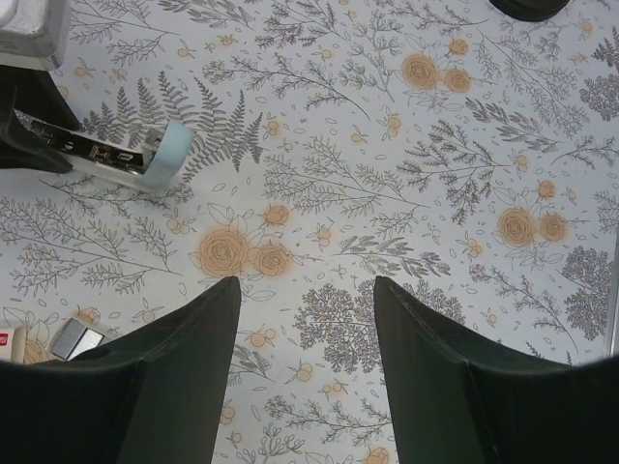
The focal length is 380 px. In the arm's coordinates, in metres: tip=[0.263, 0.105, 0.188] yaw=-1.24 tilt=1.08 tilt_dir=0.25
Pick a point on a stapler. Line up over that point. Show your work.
Stapler: at (45, 144)
Spot straight below the gripper: (277, 300)
Offset right in the picture ≈ -0.171 m
Offset up in the picture ≈ 0.105 m
Picture right, in the arm's axes = (cos(yaw), sin(yaw)) = (cos(-1.24), sin(-1.24)) = (0.325, -0.946)
Picture up, in the arm's axes = (-sin(yaw), cos(yaw)) = (0.946, 0.325)
Move = offset right · picture right + offset up · picture up = -0.171 · (0.325, -0.946) + 0.105 · (0.946, 0.325) = (0.044, 0.196) m
Goal = tip + move = (0.263, 0.105) + (0.044, 0.196) = (0.307, 0.301) m
Length of the move = √(0.044² + 0.196²) = 0.201 m
Lined up before moving (within 0.02 m)? 0.201 ≥ 0.02, so no
